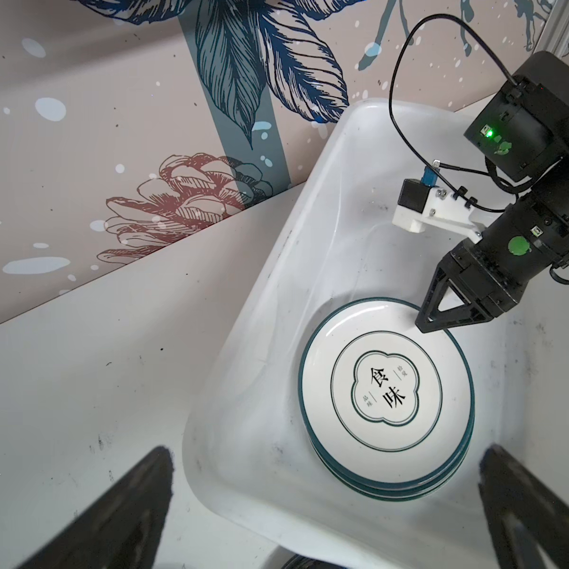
Reading the photo left to right like a line of English text, do you come to the plate @ (384, 378) before or after the photo's centre?
=> after
If the image centre were the origin and the x-axis pointed left, would the plate @ (384, 378)'s x value be positive or negative?
=> negative
